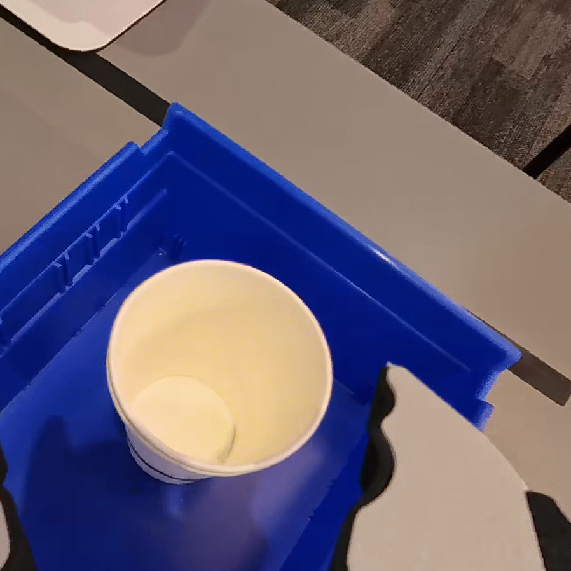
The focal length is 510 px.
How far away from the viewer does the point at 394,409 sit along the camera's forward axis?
0.350ft

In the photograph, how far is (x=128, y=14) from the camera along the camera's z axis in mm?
450

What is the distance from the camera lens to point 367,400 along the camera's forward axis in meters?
0.340

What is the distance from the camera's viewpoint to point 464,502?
0.084m

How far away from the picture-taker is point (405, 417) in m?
0.105

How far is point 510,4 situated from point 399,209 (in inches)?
78.25

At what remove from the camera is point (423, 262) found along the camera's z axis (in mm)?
425

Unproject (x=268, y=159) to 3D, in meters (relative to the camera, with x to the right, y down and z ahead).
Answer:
(-0.017, -0.089, 0.427)

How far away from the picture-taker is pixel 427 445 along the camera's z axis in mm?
97

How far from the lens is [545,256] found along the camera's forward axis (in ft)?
1.537

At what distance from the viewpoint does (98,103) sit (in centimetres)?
40.1

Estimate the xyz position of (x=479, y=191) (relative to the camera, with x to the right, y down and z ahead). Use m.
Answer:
(0.150, -0.065, 0.481)

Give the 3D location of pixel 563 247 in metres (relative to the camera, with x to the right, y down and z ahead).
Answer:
(0.215, -0.019, 0.479)
